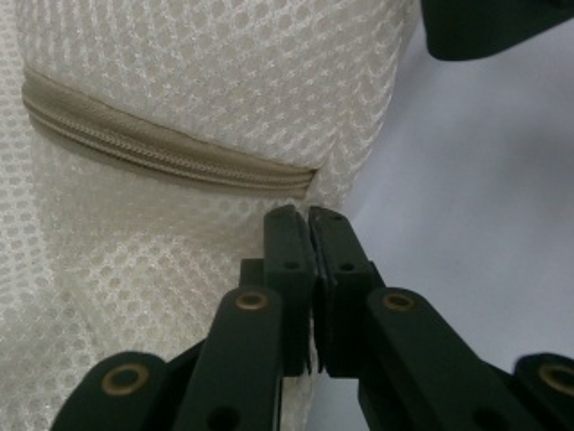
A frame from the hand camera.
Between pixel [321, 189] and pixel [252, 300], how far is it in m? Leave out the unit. 0.053
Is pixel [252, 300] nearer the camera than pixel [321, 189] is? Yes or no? Yes
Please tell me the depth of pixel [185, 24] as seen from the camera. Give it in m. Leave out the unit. 0.091
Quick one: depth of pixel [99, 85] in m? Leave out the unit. 0.095
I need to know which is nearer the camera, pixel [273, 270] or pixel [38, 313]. pixel [273, 270]
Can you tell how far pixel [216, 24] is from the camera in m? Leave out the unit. 0.090
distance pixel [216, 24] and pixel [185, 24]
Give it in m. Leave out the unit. 0.007
